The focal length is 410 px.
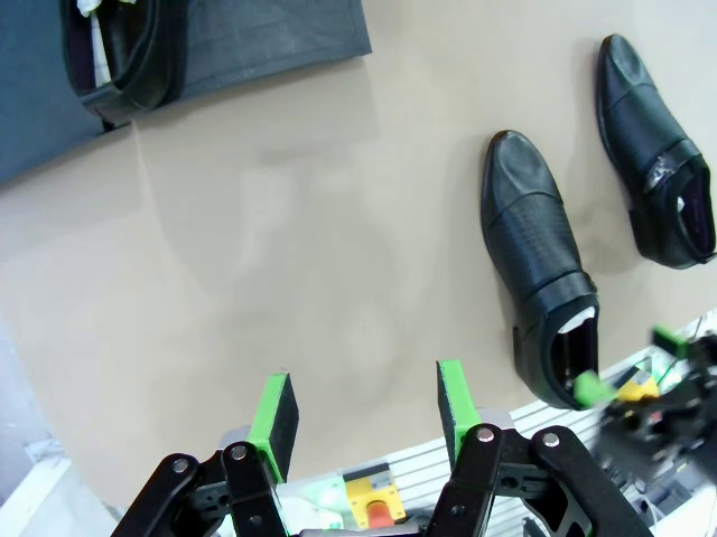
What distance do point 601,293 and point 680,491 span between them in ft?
2.41

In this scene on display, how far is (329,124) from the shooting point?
350mm

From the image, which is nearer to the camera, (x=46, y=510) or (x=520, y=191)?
(x=520, y=191)

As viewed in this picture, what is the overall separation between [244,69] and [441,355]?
0.32 meters

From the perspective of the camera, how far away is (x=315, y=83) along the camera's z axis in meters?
0.34

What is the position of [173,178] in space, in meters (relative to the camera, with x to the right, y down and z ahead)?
(-0.172, -0.089, 0.341)

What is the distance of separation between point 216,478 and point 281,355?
0.29 m

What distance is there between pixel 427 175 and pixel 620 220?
0.24 m

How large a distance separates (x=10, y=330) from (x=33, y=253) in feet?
0.34

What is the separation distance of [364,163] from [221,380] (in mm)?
253

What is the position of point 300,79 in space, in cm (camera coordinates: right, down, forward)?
(-5.4, -17.7, 33.8)

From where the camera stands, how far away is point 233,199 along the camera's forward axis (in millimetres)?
352

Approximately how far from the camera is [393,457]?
57.8 cm

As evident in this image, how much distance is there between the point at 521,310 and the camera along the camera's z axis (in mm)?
348

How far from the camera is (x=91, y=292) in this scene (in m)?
0.35

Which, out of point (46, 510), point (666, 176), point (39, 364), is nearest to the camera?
point (666, 176)

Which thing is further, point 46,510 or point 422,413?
point 46,510

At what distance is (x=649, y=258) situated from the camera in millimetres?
406

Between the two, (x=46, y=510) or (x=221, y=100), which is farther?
(x=46, y=510)

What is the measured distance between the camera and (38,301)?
1.122 feet

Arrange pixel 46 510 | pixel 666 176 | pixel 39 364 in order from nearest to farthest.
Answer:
1. pixel 666 176
2. pixel 39 364
3. pixel 46 510

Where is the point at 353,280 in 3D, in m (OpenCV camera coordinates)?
(-0.007, 0.005, 0.380)

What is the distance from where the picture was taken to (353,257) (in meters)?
0.38
